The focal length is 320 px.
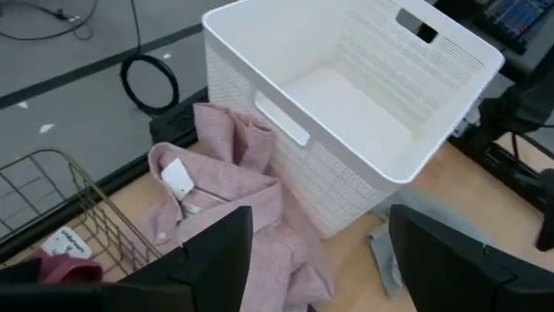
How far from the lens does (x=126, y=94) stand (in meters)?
1.645

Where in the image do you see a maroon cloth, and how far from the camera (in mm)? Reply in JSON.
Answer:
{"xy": [67, 268], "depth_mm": 315}

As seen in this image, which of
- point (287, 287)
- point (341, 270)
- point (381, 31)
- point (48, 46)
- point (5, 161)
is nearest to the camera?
point (287, 287)

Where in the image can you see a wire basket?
(33,193)

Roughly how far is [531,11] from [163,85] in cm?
157.6

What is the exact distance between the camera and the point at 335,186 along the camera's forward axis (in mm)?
356

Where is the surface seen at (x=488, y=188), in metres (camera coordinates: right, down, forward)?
(0.424, 0.065, 0.613)

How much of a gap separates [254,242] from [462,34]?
46.9 cm

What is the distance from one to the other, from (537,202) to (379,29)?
46.8 cm

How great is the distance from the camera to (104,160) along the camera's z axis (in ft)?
4.644

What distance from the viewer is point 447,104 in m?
0.559

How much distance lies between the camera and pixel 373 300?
44.1 cm

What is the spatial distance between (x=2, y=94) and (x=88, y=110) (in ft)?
1.219

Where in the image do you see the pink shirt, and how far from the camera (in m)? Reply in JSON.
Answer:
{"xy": [238, 197], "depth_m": 0.371}

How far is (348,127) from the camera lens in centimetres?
62.1

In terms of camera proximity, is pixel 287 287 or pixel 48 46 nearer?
pixel 287 287

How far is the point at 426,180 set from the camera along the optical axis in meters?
0.590

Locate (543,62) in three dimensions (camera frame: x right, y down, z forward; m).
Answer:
(0.458, -0.161, 0.521)

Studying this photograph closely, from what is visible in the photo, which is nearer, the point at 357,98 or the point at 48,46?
the point at 357,98

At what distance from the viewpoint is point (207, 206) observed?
366 mm
